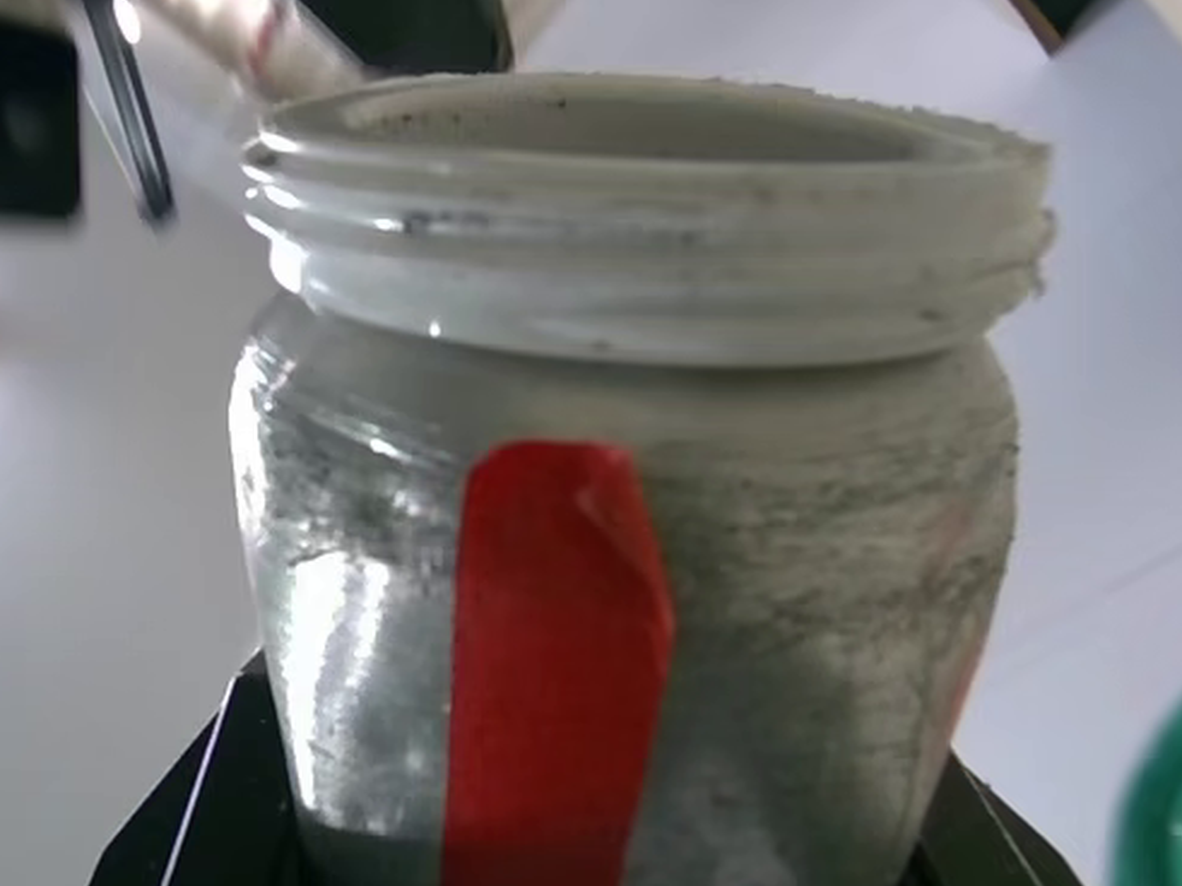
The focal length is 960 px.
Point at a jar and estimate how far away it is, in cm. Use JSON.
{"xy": [754, 362], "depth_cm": 5.5}
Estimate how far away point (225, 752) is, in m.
0.070
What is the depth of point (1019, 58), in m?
0.839
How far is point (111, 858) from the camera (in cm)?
6.3
